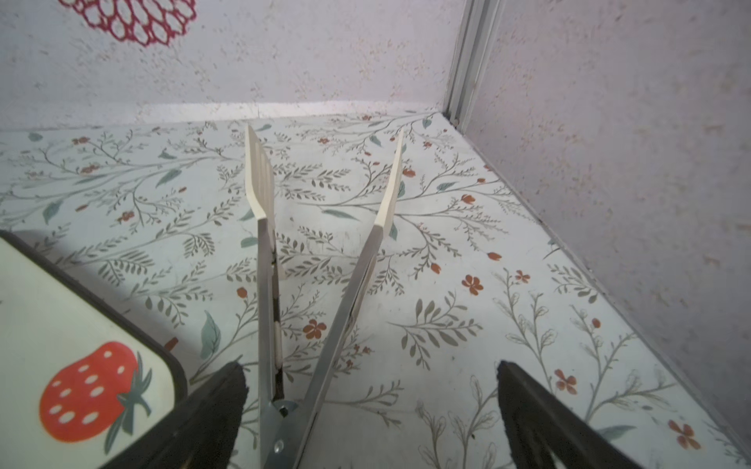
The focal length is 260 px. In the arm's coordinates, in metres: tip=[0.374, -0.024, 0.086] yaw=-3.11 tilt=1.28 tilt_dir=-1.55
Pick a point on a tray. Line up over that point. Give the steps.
Tray: at (61, 309)
Where the gripper would land: (367, 431)
Offset right in the picture ≈ -0.201 m
Offset up in the picture ≈ 0.059 m
Picture right, in the arm's axes = (cos(yaw), sin(yaw)) = (cos(-3.11), sin(-3.11)) = (-1.000, -0.032)
Picture up, in the arm's axes = (-sin(yaw), cos(yaw)) = (0.032, -1.000)
Move = offset right * picture right + offset up * picture up = -0.201 * (-1.000, -0.032) + 0.059 * (0.032, -1.000) = (0.203, -0.053) m
Goal = tip + move = (0.374, -0.024) + (0.203, -0.053) = (0.577, -0.077) m
Distance to move = sqrt(0.203^2 + (-0.053)^2) = 0.210 m
Lined up before the move (within 0.02 m)? 0.210 >= 0.02, so no
